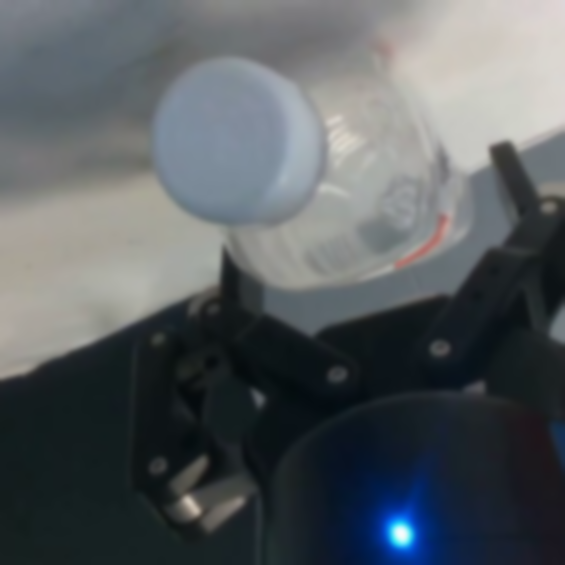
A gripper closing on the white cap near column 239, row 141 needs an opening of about 0.03m.
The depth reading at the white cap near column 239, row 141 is 0.14m.
